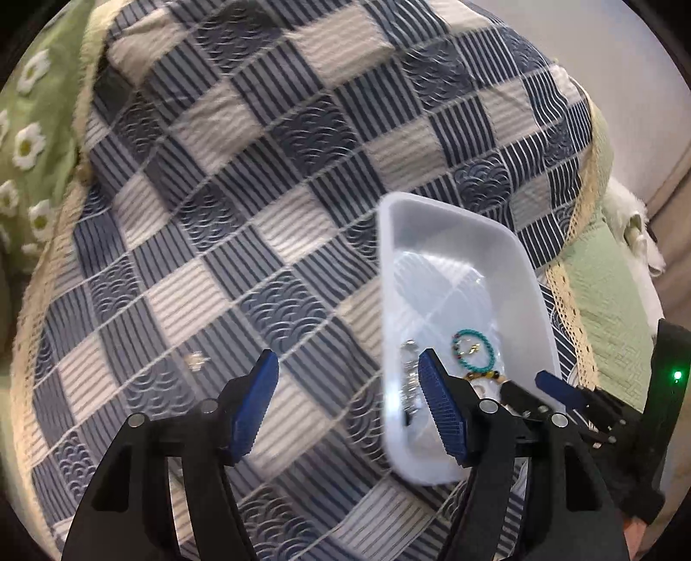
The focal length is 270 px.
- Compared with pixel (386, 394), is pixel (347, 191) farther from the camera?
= Yep
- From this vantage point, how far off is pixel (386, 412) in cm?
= 16.2
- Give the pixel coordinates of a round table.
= No round table visible
